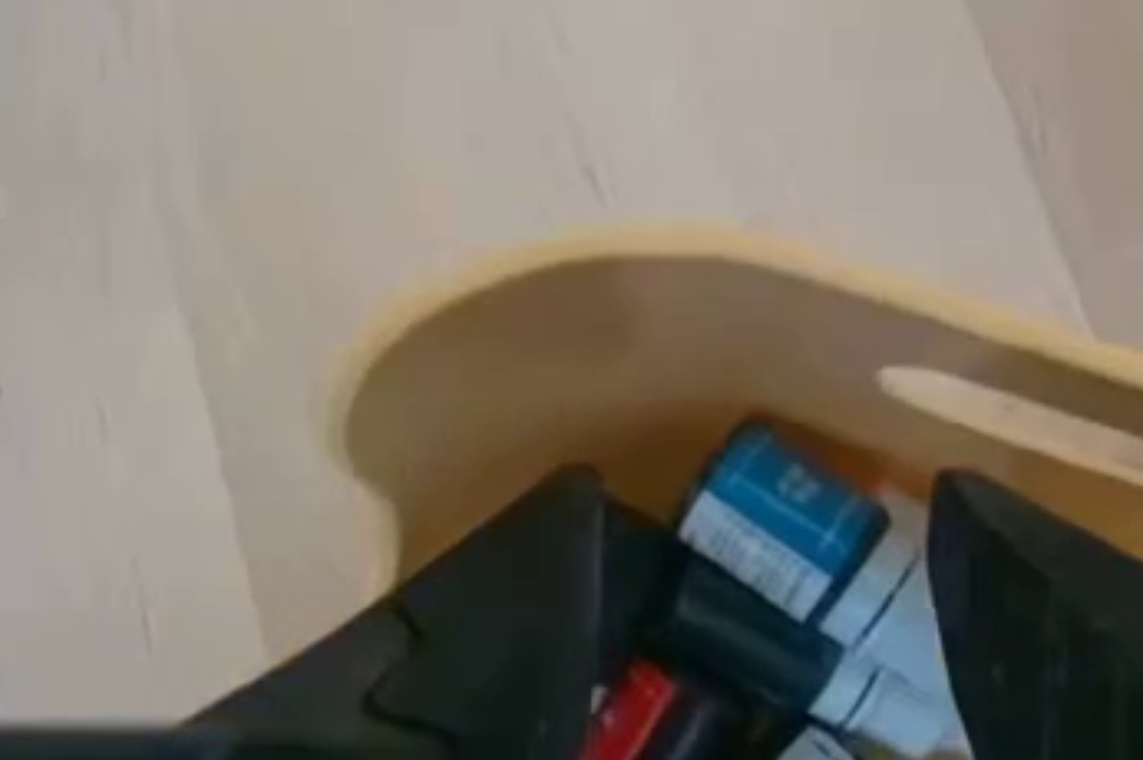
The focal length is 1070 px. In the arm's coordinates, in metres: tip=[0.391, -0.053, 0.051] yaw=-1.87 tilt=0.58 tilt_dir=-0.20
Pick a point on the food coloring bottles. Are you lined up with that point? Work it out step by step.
Food coloring bottles: at (754, 655)
Spot straight below the gripper: (765, 548)
Error right in the picture ≈ -0.002 m
Error up in the picture ≈ -0.014 m
Picture right, in the arm's axes = (cos(yaw), sin(yaw)) = (cos(-1.87), sin(-1.87)) = (-0.295, -0.956)
Picture up, in the arm's axes = (-sin(yaw), cos(yaw)) = (0.956, -0.295)
Move = error right · picture right + error up · picture up = -0.002 · (-0.295, -0.956) + (-0.014) · (0.956, -0.295) = (-0.013, 0.006) m
New position = tip + move = (0.391, -0.053) + (-0.013, 0.006) = (0.378, -0.047) m
Distance to move = √((-0.013)² + 0.006²) = 0.014 m
Lined up (within 0.02 m)? 0.014 < 0.02, so yes
